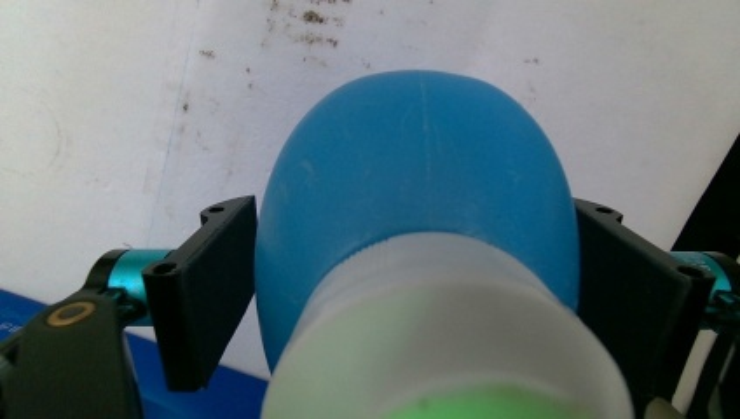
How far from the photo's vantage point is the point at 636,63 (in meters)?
0.204

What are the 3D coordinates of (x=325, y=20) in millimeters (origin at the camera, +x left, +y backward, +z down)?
(24, -203, -102)

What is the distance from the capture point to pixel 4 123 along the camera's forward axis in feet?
0.721

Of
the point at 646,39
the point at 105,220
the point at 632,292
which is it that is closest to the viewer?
the point at 632,292

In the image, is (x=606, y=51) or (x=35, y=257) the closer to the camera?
(x=606, y=51)

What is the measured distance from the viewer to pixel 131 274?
7.9 cm

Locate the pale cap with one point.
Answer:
[437, 306]

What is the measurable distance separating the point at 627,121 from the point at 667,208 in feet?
0.193

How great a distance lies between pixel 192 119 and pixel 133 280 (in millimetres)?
162

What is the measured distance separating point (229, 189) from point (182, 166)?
0.030m

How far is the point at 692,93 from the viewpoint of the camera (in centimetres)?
20.6

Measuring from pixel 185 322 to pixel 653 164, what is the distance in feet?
0.816

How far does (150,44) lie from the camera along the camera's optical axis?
20.8 cm

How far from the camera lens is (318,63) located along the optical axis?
0.208 m

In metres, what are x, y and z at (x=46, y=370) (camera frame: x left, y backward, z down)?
(0.044, -0.051, 0.022)

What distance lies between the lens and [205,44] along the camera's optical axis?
0.680ft

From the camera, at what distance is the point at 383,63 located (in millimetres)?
207

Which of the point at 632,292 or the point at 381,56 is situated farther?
the point at 381,56
